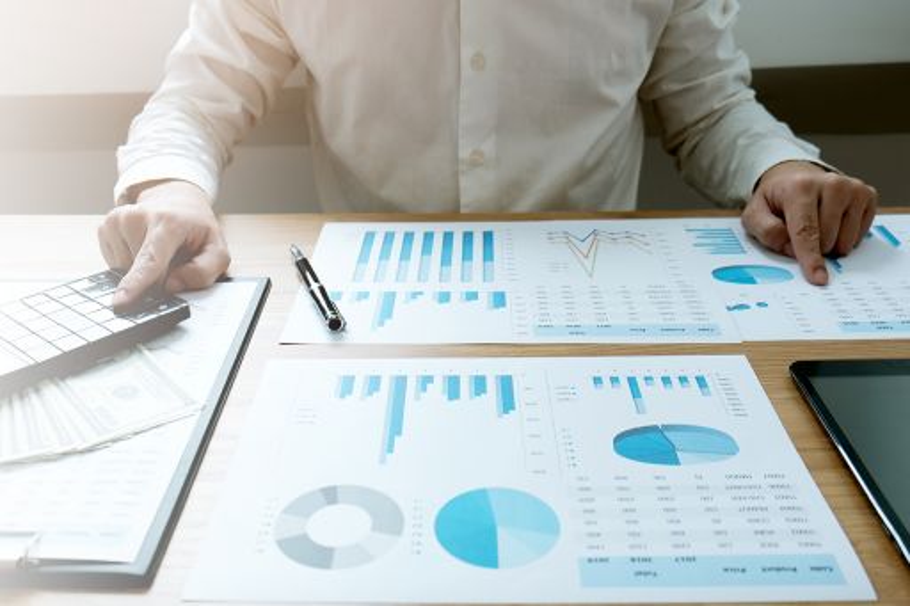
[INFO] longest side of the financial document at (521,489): 31.0 cm
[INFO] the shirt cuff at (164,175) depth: 95.3 cm
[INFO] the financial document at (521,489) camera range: 65.5 cm
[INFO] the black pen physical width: 1.1 cm
